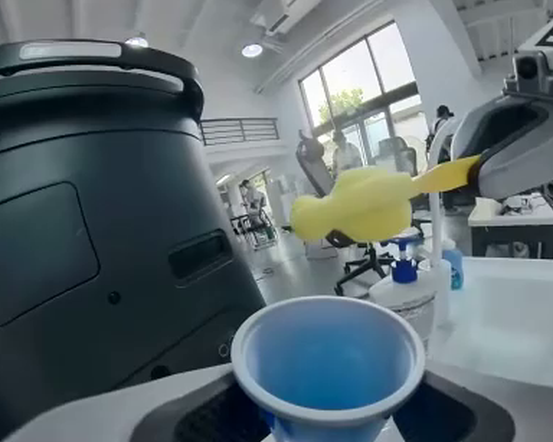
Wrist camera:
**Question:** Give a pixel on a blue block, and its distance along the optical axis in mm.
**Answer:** The camera can't see the blue block from here.

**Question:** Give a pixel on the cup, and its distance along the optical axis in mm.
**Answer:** (326,376), 88mm

